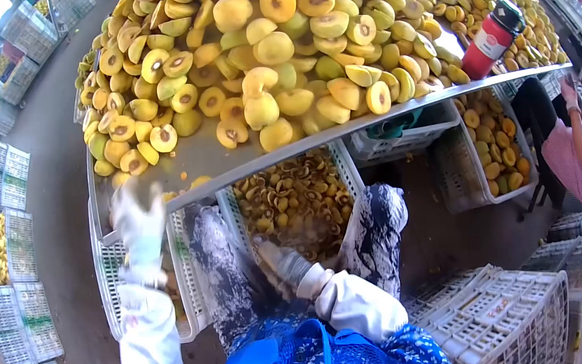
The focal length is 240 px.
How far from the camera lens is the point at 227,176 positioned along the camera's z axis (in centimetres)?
41.9

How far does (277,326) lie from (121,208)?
1.120 feet

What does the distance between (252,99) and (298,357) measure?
41.7 centimetres

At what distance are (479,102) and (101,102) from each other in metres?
1.186

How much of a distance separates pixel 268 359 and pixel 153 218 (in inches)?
9.73

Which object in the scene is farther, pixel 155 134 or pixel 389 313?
pixel 155 134

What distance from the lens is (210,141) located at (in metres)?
0.510

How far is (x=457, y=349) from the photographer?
30.7 centimetres

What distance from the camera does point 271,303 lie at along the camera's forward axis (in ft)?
1.563

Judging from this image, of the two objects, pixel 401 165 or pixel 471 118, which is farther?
pixel 401 165

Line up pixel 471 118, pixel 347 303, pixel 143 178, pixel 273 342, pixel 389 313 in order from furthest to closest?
pixel 471 118 → pixel 143 178 → pixel 347 303 → pixel 389 313 → pixel 273 342

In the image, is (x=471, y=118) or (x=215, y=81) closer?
(x=215, y=81)

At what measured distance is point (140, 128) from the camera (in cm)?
45.6

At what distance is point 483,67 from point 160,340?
2.927 ft

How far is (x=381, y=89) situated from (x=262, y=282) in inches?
17.81

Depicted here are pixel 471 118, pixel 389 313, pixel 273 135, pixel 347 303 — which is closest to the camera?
pixel 389 313

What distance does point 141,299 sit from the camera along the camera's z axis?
0.849 ft

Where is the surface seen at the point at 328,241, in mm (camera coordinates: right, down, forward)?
(102, 158, 634)

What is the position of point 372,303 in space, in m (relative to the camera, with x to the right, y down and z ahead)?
(0.136, 0.197, 0.348)

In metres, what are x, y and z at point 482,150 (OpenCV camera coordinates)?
(0.608, -0.117, 0.593)

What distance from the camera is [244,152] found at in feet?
1.687

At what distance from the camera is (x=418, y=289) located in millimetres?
713

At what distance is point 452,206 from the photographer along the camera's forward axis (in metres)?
0.749
